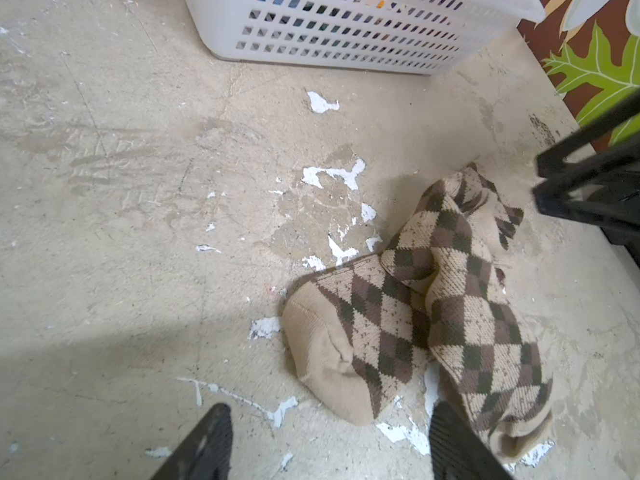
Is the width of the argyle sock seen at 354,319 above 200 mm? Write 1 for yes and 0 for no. 0
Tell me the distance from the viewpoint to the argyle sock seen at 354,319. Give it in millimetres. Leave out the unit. 195
